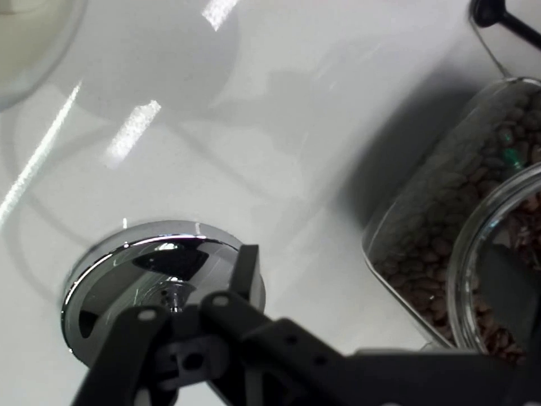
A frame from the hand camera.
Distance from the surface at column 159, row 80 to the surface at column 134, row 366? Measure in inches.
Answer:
6.4 inches.
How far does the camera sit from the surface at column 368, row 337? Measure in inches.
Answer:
14.6 inches.
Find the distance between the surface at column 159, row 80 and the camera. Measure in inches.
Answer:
8.5 inches.
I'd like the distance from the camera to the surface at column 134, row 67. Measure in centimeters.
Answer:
21.0 centimeters.
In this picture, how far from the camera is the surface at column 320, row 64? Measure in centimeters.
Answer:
23.3 centimeters.
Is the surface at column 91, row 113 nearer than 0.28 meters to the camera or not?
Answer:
Yes.
